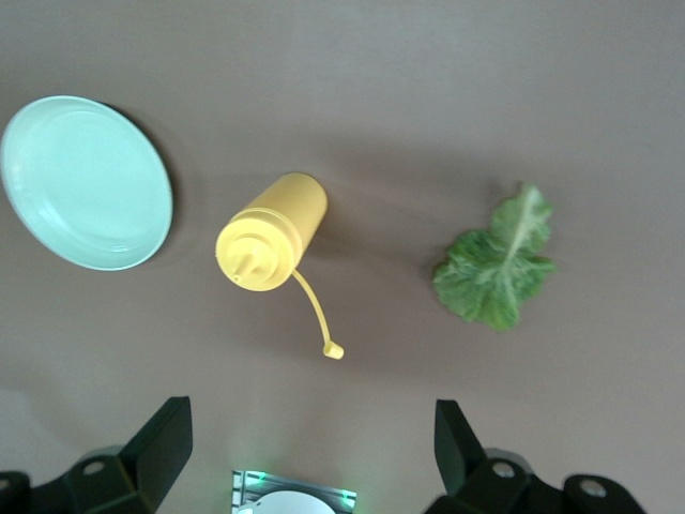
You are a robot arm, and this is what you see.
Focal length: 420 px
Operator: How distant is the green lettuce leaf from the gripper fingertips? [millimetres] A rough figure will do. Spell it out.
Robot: Three hundred thirty-nine millimetres
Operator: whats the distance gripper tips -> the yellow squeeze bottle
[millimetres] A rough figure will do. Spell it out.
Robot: One hundred sixty-seven millimetres
